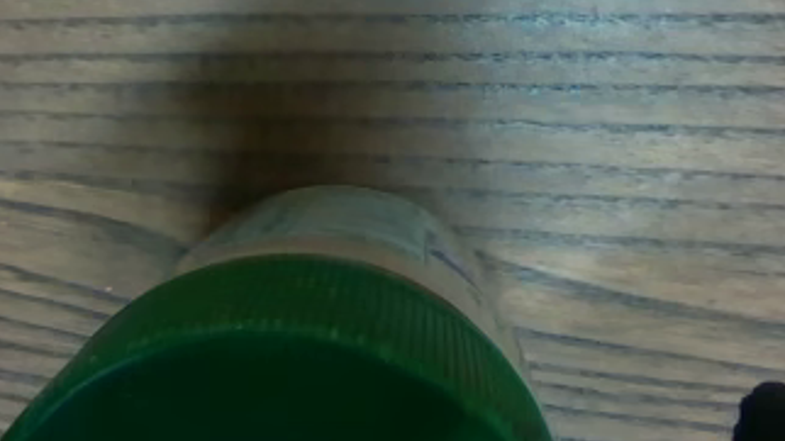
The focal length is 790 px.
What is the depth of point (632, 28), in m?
0.152
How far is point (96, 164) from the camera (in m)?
0.160
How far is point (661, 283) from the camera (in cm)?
15.5
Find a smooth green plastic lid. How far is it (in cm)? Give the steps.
Position in the image: (286, 425)
Opposite edges: (25, 414), (539, 414)
Apparent size = 539 − 25 = 514 px
Physical size ≈ 5.2 cm
Distance from the camera = focal length × physical size ÷ apparent size = 790 × 5.2 ÷ 514 = 8.0 cm
